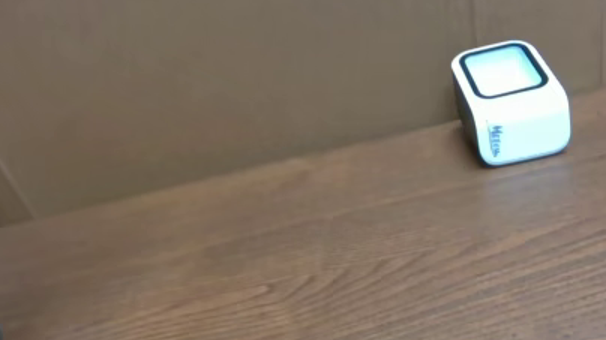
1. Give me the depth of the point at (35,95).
approximately 25.5 in
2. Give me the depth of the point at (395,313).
approximately 13.1 in
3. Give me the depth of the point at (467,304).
approximately 12.7 in
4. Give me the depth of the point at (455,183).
approximately 18.5 in
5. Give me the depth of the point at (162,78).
approximately 24.5 in
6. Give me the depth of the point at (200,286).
approximately 16.9 in
